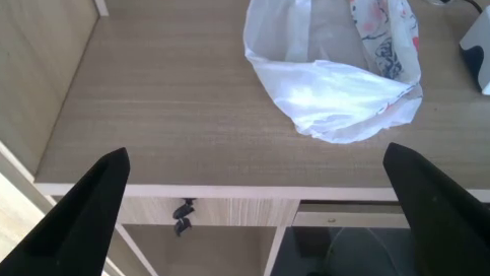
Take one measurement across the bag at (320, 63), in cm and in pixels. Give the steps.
Real size ≈ 20.8 cm
Endpoints: (250, 63), (419, 63)
Apparent size = 419 - 250 = 169 px
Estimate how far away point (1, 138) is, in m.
0.34
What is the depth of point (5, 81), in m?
0.35
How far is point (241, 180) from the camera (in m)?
0.39
